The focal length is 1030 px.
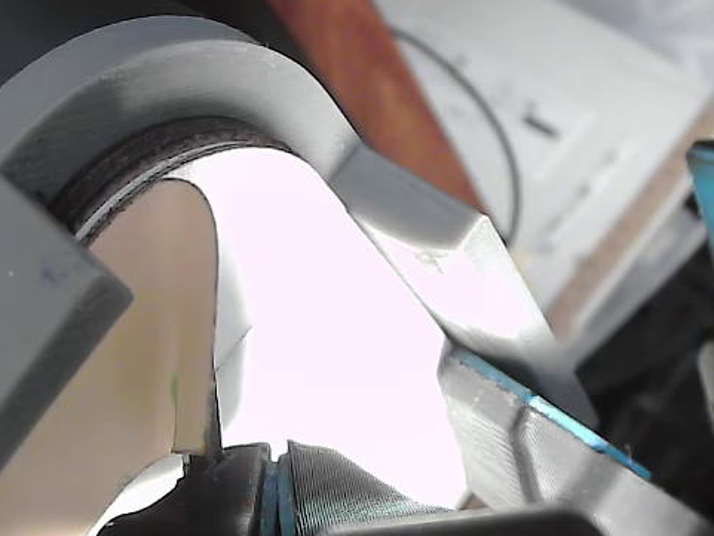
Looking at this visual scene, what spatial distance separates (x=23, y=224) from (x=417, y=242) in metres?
0.054

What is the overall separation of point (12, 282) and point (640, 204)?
68.30 inches

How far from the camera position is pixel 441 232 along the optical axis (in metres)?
0.127

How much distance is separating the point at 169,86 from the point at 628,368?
86.18 inches

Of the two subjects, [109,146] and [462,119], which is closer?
[109,146]

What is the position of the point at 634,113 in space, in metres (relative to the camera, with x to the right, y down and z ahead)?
(0.523, -0.292, 1.857)

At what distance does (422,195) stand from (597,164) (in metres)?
1.722

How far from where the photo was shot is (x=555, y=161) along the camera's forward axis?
180.4 centimetres

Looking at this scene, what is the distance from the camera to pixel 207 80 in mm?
112

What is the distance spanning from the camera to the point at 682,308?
2212 millimetres

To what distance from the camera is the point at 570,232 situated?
67.49 inches

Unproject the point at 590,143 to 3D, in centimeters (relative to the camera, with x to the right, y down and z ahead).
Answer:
(42.4, -22.8, 182.1)

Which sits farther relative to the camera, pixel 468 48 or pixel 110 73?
pixel 468 48

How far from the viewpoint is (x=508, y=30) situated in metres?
2.008

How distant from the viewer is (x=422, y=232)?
12.9 centimetres

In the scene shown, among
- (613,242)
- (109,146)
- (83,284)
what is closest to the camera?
(83,284)

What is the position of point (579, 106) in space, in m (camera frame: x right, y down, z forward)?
(0.418, -0.305, 1.875)

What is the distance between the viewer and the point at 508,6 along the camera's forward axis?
205.0 centimetres

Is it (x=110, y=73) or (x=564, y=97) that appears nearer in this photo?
(x=110, y=73)

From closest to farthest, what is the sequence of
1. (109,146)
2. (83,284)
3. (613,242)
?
1. (83,284)
2. (109,146)
3. (613,242)

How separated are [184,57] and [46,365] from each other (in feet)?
0.131

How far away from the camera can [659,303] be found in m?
2.220

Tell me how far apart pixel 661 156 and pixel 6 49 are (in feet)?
5.876
